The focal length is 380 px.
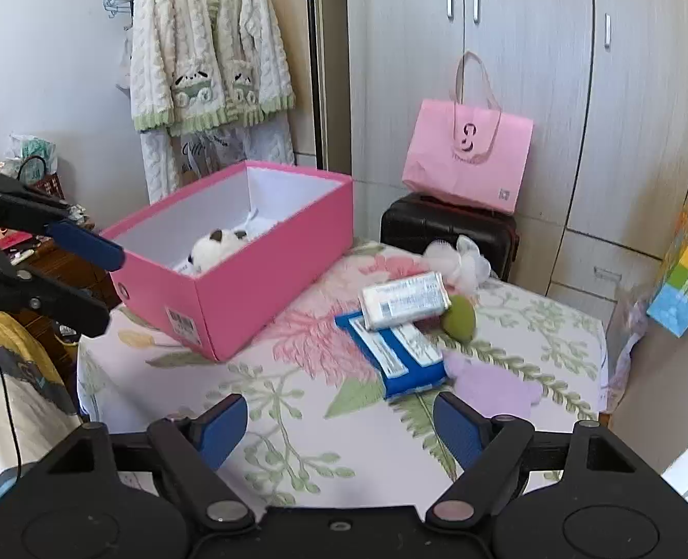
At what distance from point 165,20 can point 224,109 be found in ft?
1.19

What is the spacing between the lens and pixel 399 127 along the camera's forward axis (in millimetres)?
1091

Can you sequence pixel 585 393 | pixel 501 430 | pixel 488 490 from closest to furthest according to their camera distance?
pixel 488 490, pixel 501 430, pixel 585 393

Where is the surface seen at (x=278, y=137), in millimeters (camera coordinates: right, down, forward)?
(-243, -538, 1364)

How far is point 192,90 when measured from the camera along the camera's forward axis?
0.99 meters

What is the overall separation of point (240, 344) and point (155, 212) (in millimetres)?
231

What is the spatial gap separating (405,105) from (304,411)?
3.211 ft

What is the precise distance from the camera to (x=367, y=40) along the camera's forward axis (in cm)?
98.5

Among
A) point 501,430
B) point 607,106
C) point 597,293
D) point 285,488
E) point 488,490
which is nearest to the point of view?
point 488,490

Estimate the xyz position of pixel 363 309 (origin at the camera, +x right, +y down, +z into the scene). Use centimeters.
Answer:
(2.1, 3.1, 39.8)

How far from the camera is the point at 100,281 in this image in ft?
3.96

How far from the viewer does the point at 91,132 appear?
1294 millimetres

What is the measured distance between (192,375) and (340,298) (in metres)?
0.20

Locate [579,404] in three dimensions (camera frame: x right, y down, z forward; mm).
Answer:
(242, 122, 323)

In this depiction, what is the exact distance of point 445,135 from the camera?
3.098 ft

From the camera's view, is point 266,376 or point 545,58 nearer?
point 266,376

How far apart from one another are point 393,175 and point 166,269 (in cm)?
96.8

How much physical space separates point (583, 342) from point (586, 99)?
0.75 meters

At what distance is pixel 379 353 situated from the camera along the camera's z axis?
363mm

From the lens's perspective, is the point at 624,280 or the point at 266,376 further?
the point at 624,280

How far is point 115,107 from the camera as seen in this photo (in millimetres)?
1337

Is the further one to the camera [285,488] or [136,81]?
[136,81]

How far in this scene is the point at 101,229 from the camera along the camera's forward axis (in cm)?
148.0
